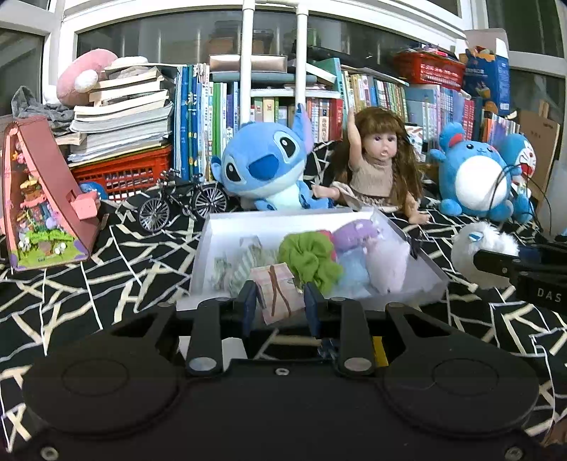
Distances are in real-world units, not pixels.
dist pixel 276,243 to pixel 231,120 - 11 in.
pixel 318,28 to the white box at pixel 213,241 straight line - 29 in.
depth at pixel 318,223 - 18 in.
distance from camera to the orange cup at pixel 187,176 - Not in frame.
